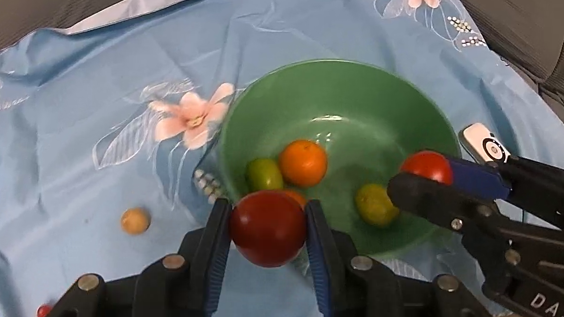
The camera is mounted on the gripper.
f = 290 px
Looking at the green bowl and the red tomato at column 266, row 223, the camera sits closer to the red tomato.
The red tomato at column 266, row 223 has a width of 0.03m.
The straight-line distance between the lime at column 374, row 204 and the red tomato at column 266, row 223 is 0.16m.
